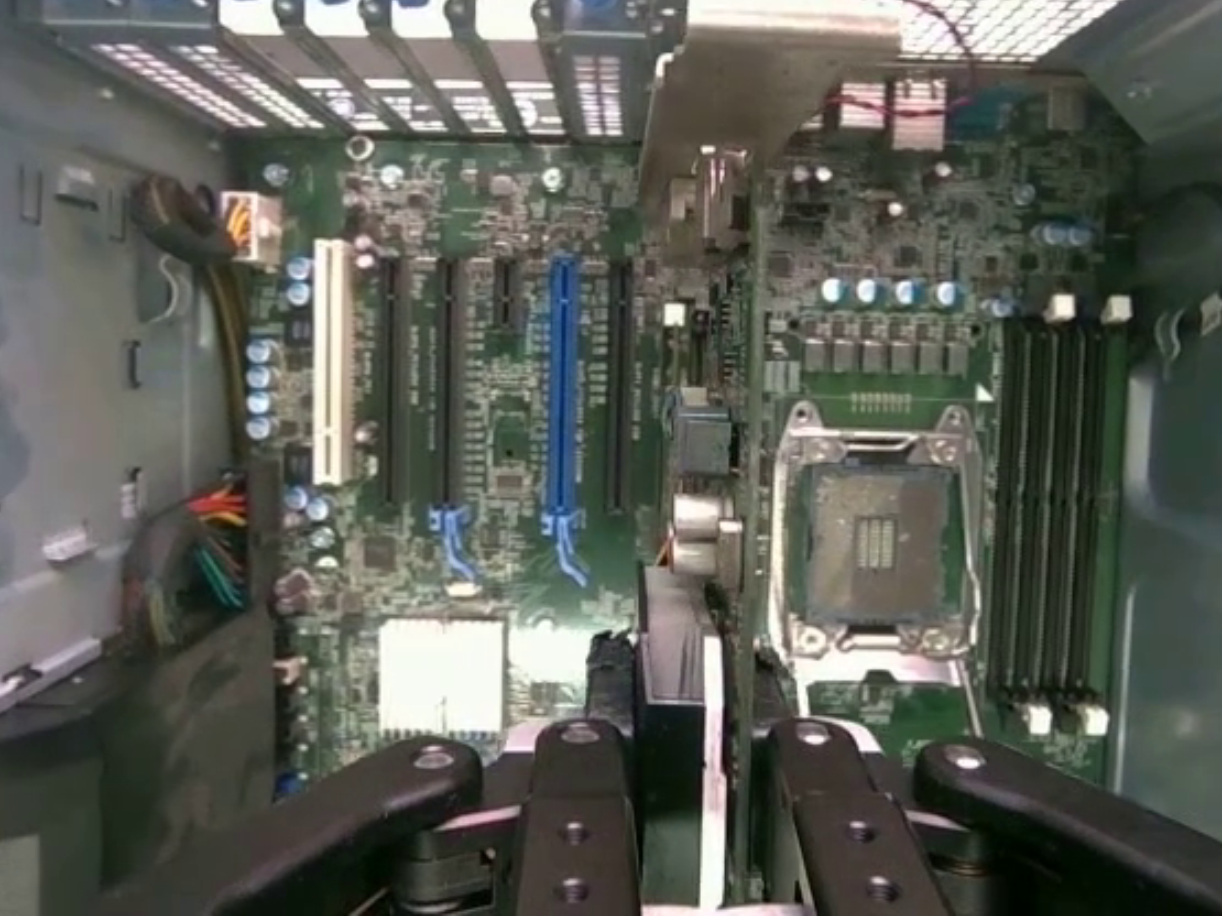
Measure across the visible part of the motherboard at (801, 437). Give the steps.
Physical size ≈ 31.5 cm
Endpoints: (252, 437), (1119, 437)
Size in pixels = 1119 − 252 = 867 px
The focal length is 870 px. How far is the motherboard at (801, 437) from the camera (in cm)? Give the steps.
Distance = focal length × physical size / size in pixels = 870 × 31.5 / 867 = 31.6 cm
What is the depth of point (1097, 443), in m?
0.314
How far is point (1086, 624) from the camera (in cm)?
31.7
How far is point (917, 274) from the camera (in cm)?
31.4
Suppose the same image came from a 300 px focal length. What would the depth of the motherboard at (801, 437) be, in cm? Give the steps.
Distance = focal length × physical size / size in pixels = 300 × 31.5 / 867 = 10.9 cm
